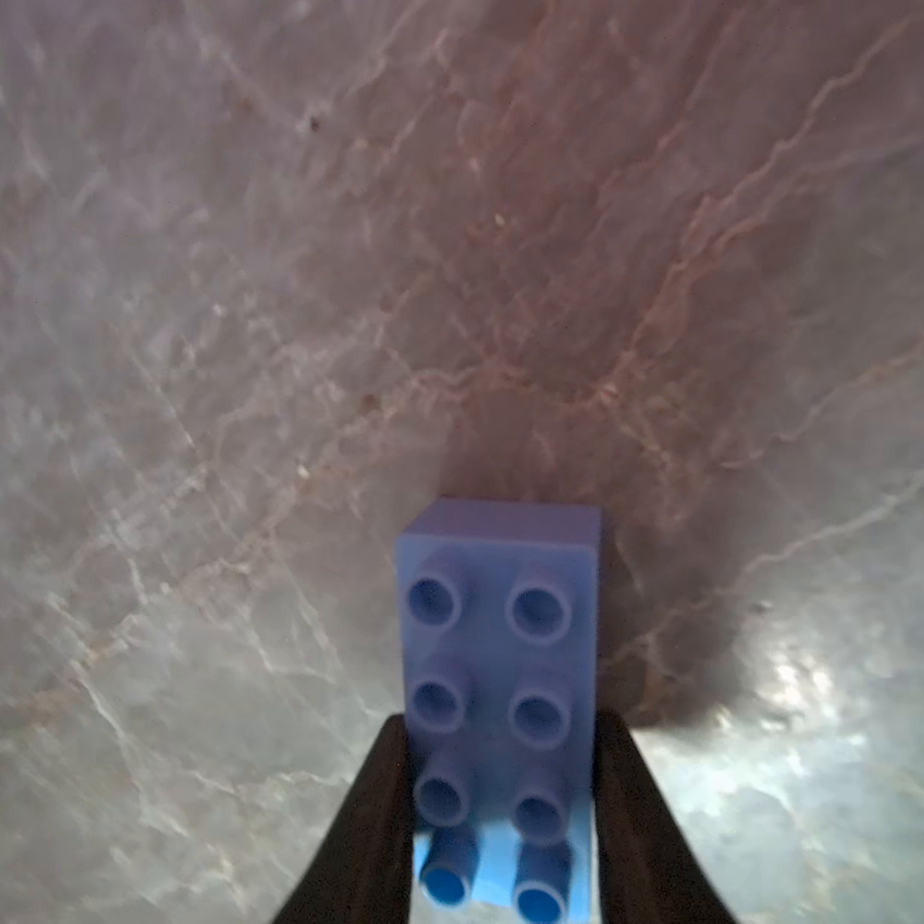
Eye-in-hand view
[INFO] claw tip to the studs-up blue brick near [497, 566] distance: 38 mm
